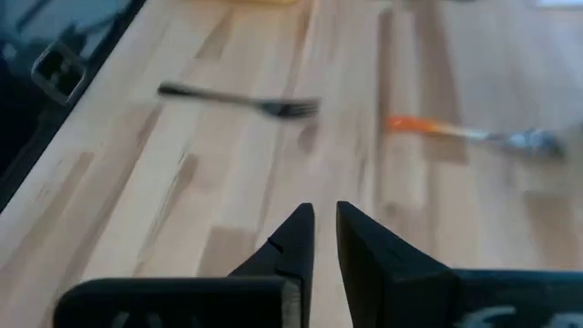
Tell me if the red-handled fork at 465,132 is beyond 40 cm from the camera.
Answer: no
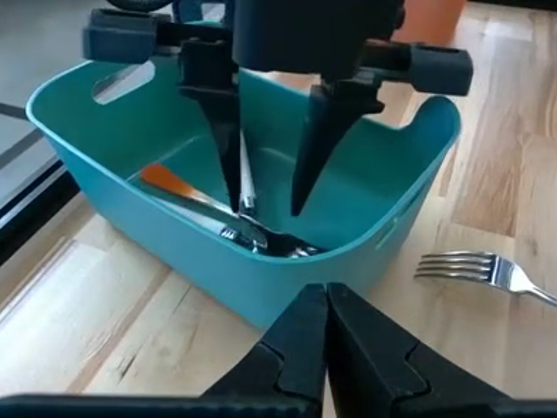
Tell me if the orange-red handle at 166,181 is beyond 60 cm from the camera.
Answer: no
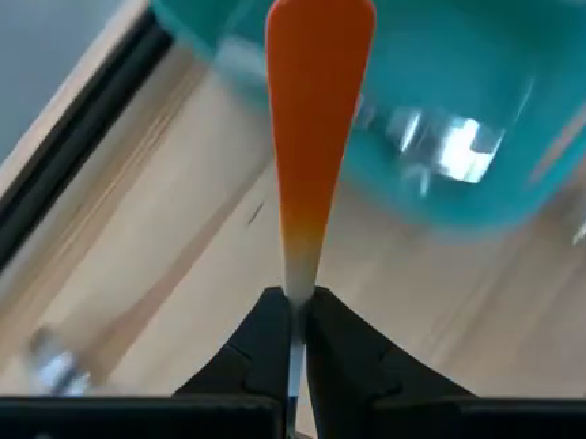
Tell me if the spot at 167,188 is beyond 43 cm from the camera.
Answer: no
